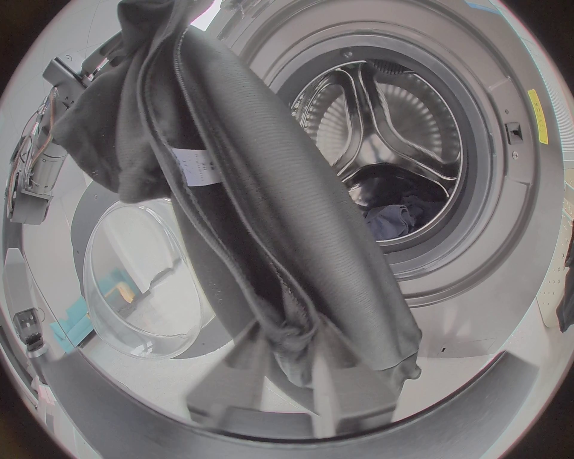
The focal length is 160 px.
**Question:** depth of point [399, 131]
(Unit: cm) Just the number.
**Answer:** 29.1

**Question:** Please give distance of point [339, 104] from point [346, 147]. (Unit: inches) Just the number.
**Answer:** 5.0

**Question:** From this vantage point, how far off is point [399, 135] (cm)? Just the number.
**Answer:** 29.6

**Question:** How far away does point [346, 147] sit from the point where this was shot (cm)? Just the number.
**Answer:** 39.3

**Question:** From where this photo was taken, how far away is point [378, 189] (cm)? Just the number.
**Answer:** 41.8

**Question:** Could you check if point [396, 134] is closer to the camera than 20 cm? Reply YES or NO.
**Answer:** NO

